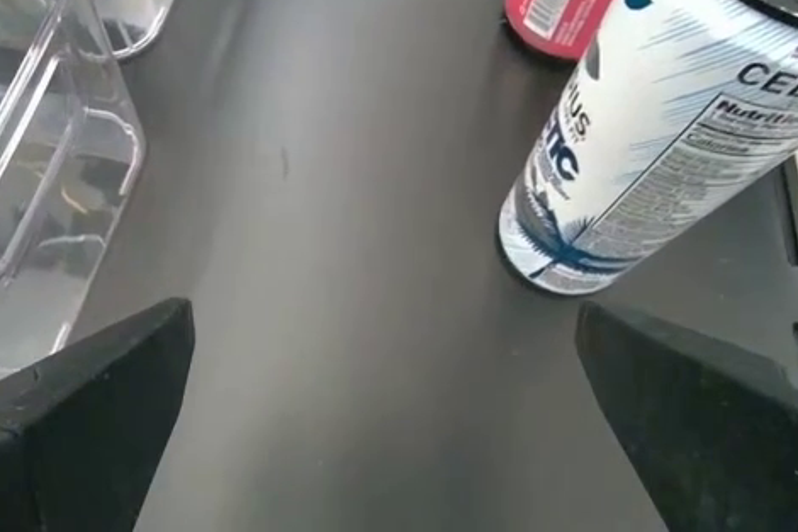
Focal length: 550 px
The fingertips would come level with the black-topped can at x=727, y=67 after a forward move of 1.4 cm.
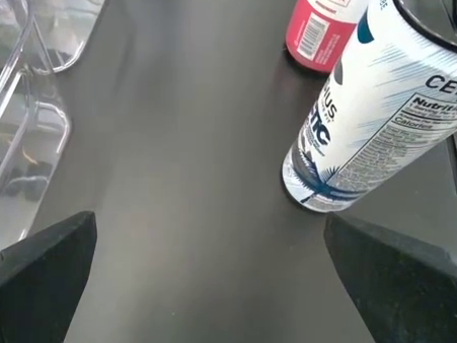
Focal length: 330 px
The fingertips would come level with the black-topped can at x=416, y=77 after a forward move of 1.4 cm.
